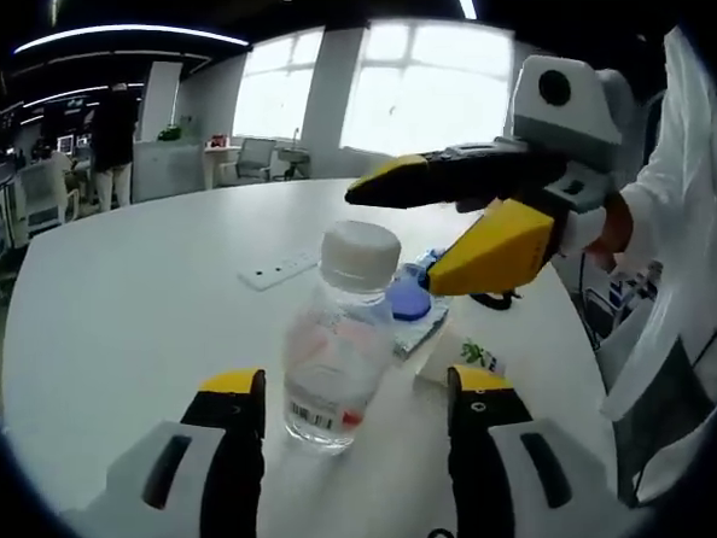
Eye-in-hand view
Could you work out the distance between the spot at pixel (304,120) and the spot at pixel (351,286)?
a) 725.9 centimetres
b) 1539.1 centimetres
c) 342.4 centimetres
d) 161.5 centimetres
c)
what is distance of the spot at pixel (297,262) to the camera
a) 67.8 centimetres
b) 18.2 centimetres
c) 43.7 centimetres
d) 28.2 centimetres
c)
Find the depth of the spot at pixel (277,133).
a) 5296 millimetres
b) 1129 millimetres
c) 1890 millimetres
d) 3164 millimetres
d)
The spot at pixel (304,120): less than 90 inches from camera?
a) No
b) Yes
a)
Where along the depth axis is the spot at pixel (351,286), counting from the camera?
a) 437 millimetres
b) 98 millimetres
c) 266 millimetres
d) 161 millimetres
b)
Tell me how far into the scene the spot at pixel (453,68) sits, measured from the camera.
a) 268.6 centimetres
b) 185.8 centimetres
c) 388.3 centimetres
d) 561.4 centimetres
b)
